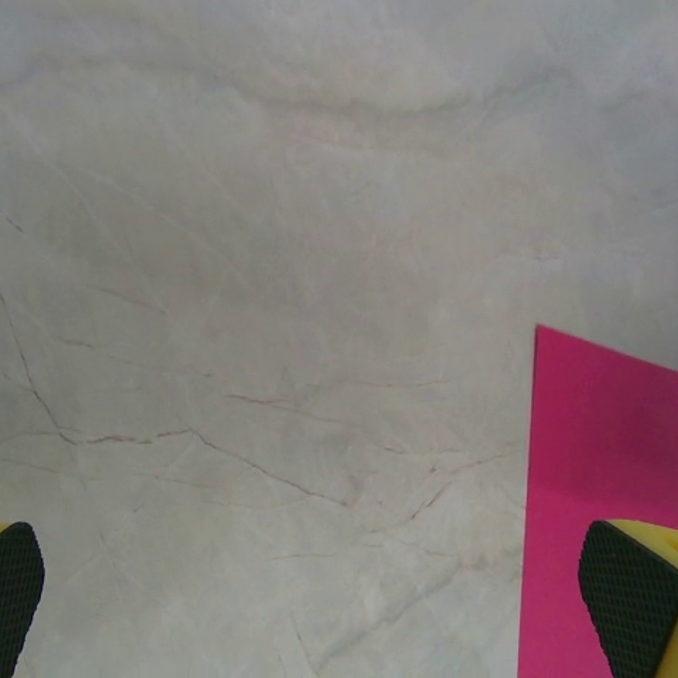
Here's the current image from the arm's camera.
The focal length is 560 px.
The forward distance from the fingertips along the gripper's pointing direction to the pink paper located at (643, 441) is 14.5 centimeters.
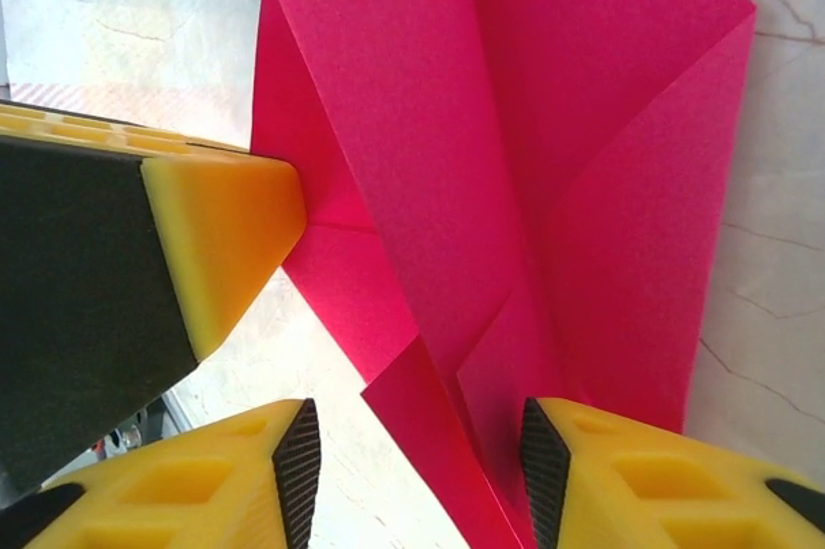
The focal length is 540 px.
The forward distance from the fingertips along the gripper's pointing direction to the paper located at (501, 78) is 3.5 centimeters.
